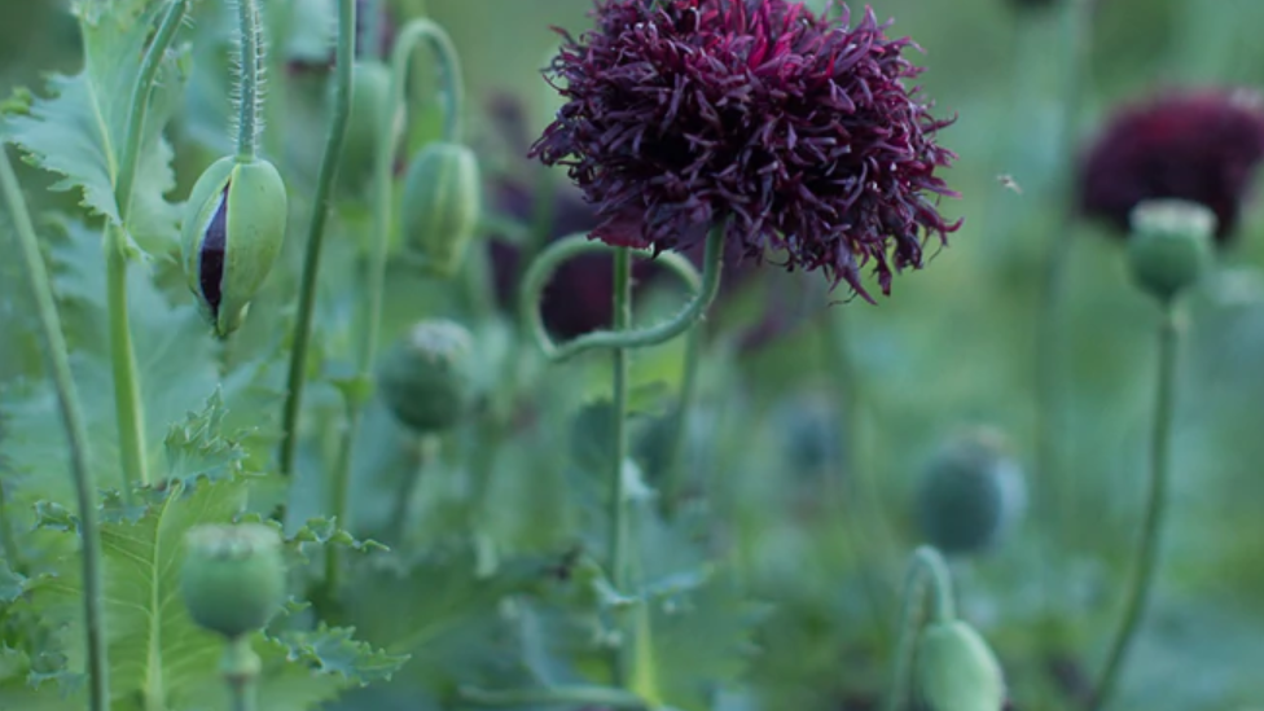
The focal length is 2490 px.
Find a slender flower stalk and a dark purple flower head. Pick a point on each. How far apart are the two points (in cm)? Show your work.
Slender flower stalk: pixel (338, 97), depth ~ 52.8 cm
Dark purple flower head: pixel (749, 128), depth ~ 50.2 cm
Offset in the image plane ~ 8.7 cm
Depth offset = 52.8 - 50.2 = 2.6 cm
Total distance = sqrt(offset in the image plane**2 + depth offset**2) = sqrt(8.7**2 + 2.6**2) = 9.1 cm
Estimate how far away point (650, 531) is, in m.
0.658
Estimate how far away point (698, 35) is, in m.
0.506
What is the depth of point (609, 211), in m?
0.508
